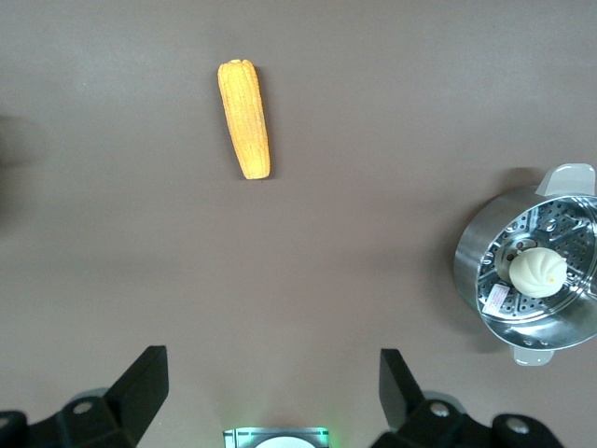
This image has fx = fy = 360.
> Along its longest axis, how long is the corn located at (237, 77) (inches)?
Approximately 6.1 in.
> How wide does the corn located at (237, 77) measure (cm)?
Approximately 4.8 cm.
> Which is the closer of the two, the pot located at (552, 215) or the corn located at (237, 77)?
The corn.
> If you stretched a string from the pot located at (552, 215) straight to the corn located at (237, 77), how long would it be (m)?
Approximately 0.508 m.
